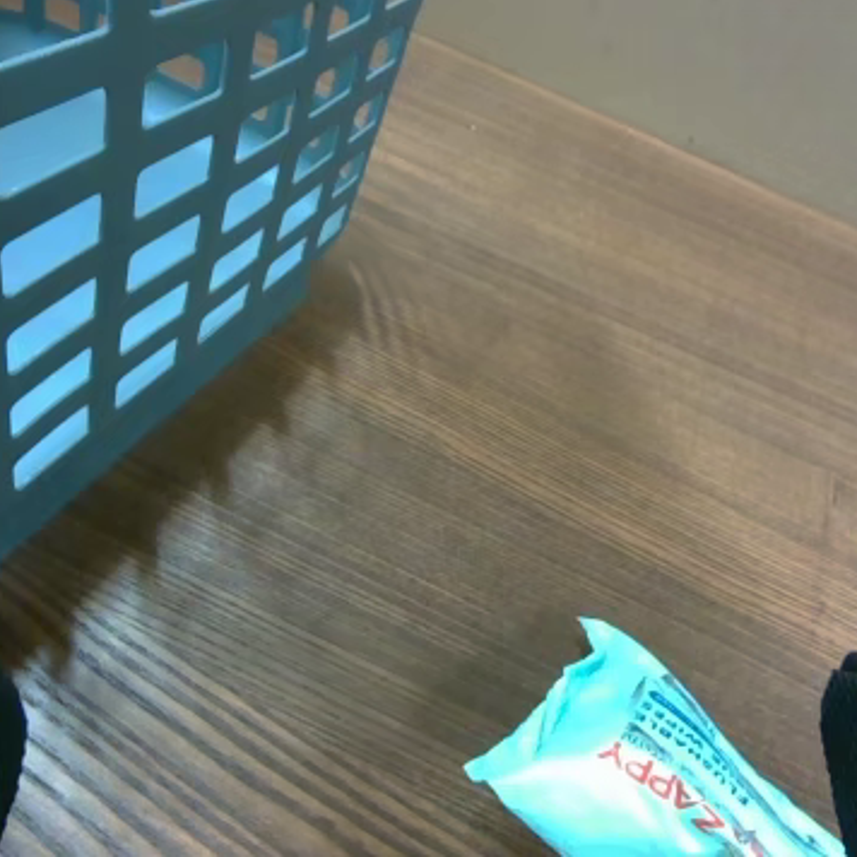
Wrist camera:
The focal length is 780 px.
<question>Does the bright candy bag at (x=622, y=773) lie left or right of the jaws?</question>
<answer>right</answer>
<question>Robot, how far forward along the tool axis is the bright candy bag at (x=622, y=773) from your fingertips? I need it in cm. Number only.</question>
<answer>6.0</answer>
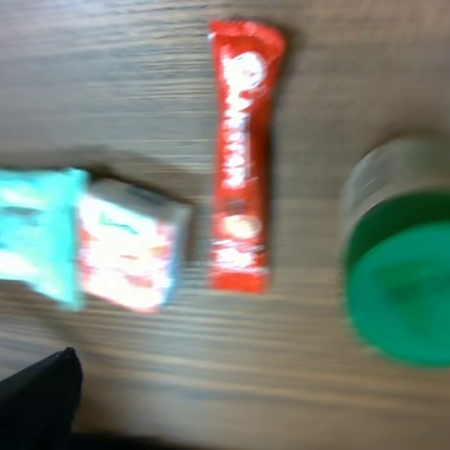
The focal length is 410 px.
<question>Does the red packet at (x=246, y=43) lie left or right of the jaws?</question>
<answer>left</answer>
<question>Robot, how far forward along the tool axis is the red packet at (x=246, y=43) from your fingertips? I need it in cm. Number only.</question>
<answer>11.6</answer>
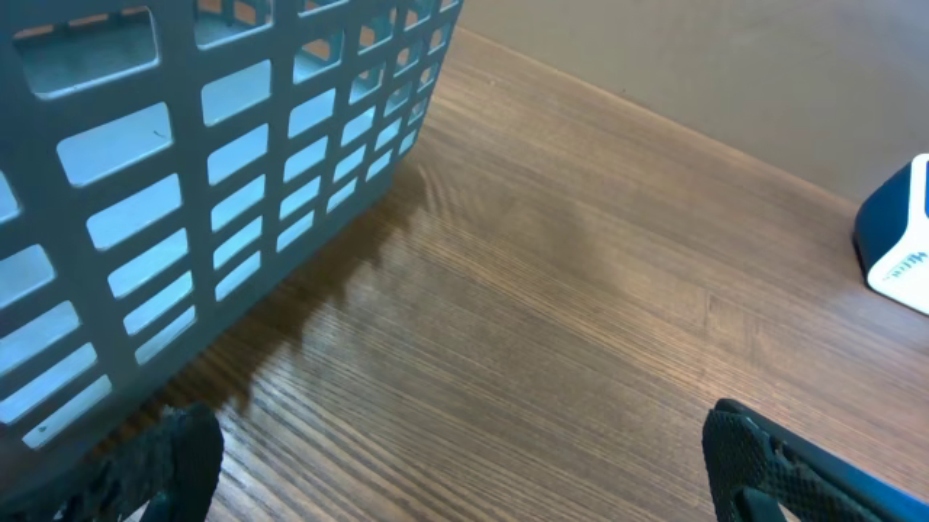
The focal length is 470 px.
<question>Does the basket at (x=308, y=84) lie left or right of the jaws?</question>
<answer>left</answer>
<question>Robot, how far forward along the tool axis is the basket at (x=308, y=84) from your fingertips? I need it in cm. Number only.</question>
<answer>10.2</answer>
